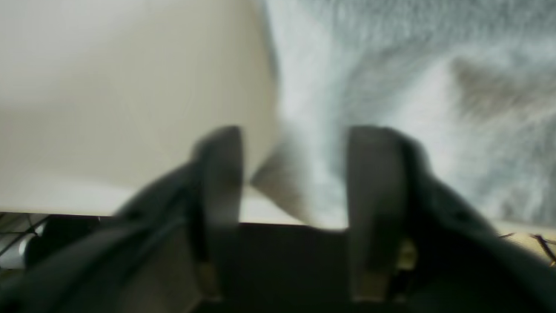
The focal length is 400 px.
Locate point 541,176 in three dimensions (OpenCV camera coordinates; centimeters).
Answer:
(13.5, 1.0, 19.7)

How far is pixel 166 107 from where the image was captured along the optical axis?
199mm

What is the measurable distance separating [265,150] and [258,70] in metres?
0.04

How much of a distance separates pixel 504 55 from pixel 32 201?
0.800ft

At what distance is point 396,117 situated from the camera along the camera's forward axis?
0.18m

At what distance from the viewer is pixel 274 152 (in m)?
0.20

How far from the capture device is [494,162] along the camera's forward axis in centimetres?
19.3

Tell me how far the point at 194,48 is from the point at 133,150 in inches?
2.36

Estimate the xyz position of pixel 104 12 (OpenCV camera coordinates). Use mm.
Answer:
(-76, -63, 186)

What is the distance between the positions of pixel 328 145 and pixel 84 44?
0.12 metres

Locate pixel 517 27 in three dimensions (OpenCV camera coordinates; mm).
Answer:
(106, -57, 175)

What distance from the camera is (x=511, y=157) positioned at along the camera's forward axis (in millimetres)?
193

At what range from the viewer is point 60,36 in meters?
0.19

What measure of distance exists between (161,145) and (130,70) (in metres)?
0.04

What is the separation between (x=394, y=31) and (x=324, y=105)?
0.04 m

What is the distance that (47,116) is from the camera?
20.3 cm

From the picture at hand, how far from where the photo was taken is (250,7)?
182 mm

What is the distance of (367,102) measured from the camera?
183 millimetres
